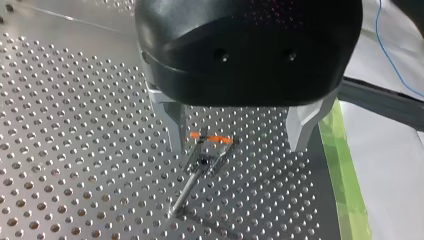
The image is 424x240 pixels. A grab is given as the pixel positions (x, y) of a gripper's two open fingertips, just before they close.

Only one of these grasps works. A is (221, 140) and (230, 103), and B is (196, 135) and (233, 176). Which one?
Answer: B

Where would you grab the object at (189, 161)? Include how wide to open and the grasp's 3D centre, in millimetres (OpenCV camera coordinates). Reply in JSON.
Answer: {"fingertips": [[159, 149], [251, 168]], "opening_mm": 80, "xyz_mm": [-7, 25, 254]}

